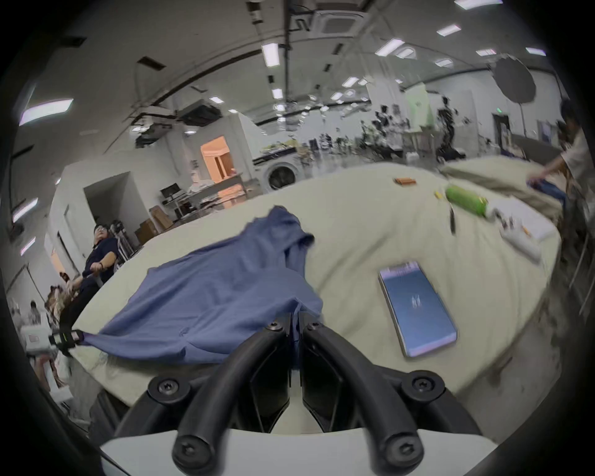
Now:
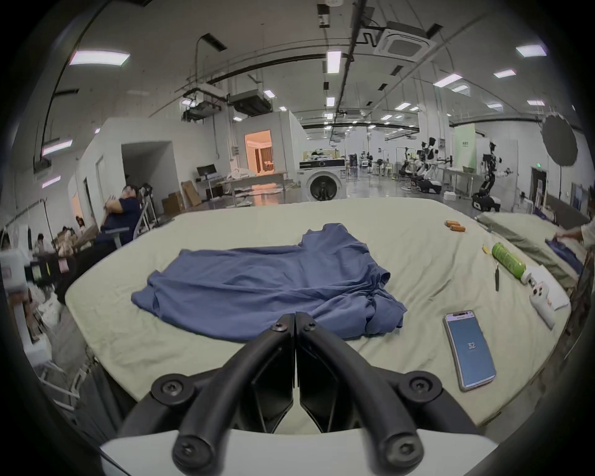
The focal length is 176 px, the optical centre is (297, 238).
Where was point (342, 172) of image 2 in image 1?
[296, 159]
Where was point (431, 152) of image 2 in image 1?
[385, 119]
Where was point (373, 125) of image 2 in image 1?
[326, 107]
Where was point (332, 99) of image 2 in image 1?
[278, 90]
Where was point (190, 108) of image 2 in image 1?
[142, 134]
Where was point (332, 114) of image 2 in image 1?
[283, 105]
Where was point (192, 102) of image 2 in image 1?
[142, 128]
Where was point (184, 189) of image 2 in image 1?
[153, 215]
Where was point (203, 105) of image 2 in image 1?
[153, 128]
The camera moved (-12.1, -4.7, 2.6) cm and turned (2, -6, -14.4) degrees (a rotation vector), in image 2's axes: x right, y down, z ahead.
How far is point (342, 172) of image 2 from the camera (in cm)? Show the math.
In image 1: (296, 159)
Lens distortion: small
Corrected for the turn = (296, 159) rotated by (-2, 6, 14.4) degrees = (333, 170)
Disparity in x = 333 − 342 = -9 px, too small to triangulate
Depth by eye ≈ 208.8 cm
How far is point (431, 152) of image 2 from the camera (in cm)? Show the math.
In image 1: (385, 119)
Lens distortion: too large to triangulate
Depth by eye ≈ 343.9 cm
